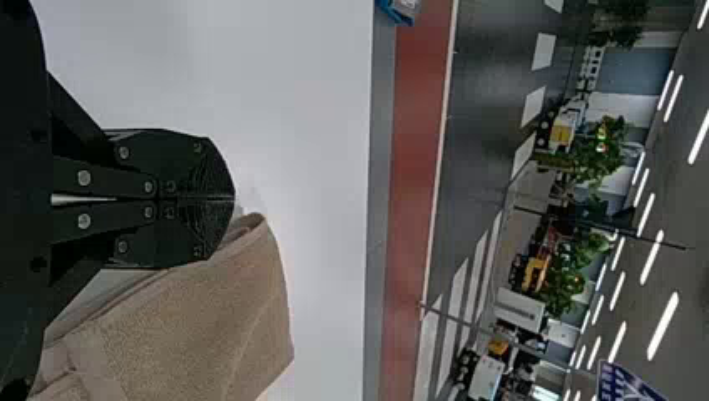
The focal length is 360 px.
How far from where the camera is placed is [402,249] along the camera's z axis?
2.923 meters

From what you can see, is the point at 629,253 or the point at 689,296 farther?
the point at 629,253

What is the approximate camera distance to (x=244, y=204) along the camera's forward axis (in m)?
0.356

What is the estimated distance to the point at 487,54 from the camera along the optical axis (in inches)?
143.19

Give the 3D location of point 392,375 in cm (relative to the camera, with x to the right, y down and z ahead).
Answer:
(35.8, 169.0, 345.5)

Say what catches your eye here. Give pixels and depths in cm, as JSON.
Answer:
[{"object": "ceiling lights", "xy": [663, 326], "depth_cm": 556.8}]

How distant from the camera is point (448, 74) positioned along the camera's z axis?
2894 millimetres

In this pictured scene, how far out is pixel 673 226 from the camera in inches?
259.08

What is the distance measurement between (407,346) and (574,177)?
6.401 m

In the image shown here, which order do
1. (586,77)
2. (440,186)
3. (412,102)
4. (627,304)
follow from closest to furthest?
(412,102)
(440,186)
(627,304)
(586,77)

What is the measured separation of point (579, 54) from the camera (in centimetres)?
1125.1

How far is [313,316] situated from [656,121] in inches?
564.95

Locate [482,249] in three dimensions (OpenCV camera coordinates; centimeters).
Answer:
(203.8, 81.2, 577.5)

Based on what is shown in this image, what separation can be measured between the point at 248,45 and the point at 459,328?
6.140 meters

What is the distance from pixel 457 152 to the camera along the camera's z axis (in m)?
3.552

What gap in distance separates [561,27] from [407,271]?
6.988 metres

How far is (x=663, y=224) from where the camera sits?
7268 millimetres

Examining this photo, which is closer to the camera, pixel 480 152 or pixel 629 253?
pixel 480 152
